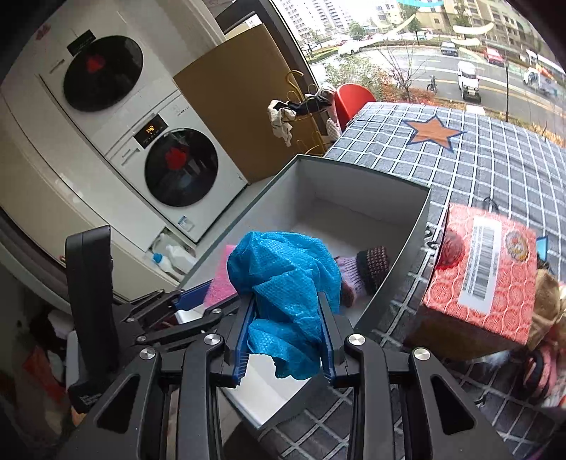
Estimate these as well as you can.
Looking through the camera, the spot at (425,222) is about 20 centimeters away.
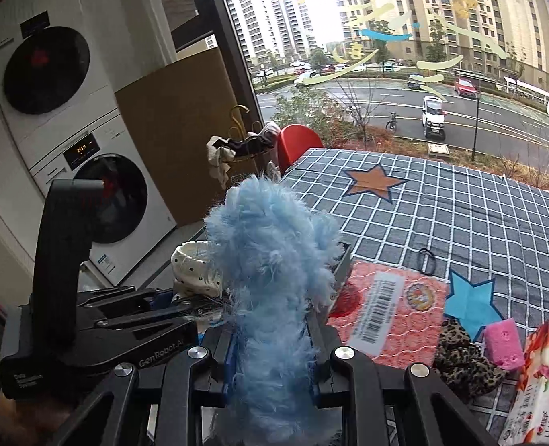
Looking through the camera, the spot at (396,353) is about 12 centimeters away.
